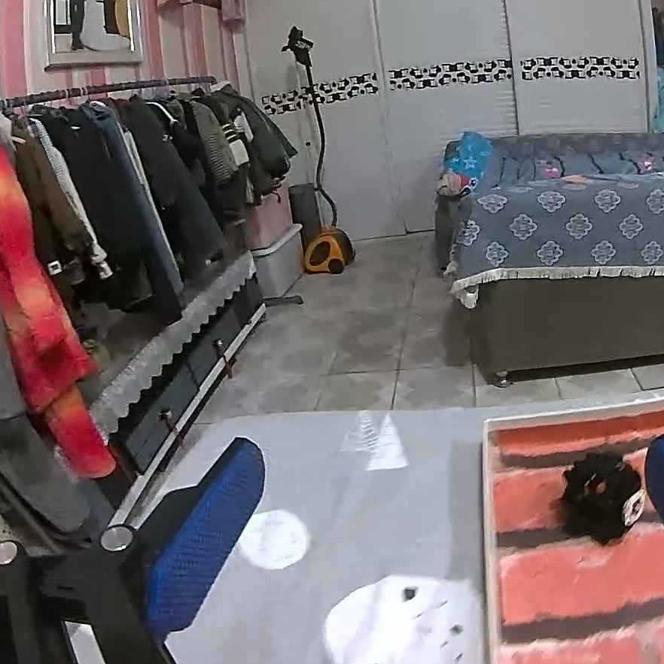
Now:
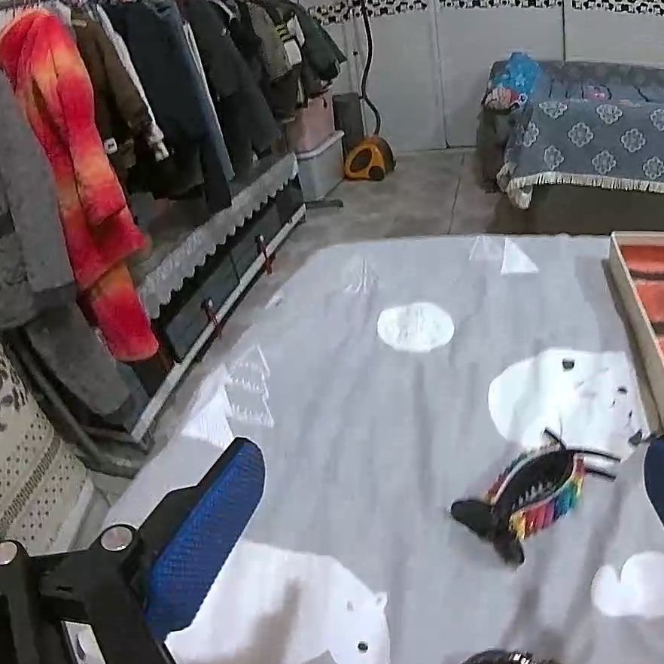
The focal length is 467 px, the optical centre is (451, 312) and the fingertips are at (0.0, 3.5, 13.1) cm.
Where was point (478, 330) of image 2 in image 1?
[329, 547]
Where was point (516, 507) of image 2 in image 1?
out of view
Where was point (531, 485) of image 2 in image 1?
out of view
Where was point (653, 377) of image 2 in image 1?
[489, 617]
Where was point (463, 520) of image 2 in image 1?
out of view
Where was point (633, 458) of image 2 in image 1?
out of view
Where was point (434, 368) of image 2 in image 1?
[281, 590]
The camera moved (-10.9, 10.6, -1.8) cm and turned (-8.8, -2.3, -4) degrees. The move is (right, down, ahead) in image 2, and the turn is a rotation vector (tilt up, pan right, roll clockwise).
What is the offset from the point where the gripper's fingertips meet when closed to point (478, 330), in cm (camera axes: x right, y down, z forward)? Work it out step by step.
In image 1: (329, 547)
Lens distortion: too large to triangulate
Estimated depth ≈ 35.3 cm
Right of the camera = (x − centre x) × depth / focal length = (478 − 451) × 35.3 / 467 = 2.0 cm
Down from the camera = (y − centre y) × depth / focal length = (330 − 312) × 35.3 / 467 = 1.4 cm
Offset = (right, down, depth) − fingertips = (2.0, 1.4, 35.3) − (0.0, 3.5, 13.1) = (2.0, -2.1, 22.2) cm
Is that point where the fingertips would close? no
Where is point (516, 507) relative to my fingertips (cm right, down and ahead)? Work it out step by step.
In image 1: out of view, so can't triangulate
Estimated depth ≈ 21.0 cm
Right of the camera ≈ 3.1 cm
Down from the camera ≈ 9.5 cm
Offset = (right, down, depth) − fingertips = (3.1, 9.5, 21.0) − (0.0, 3.5, 13.1) = (3.1, 6.0, 7.9) cm
Is that point where the fingertips would close? no
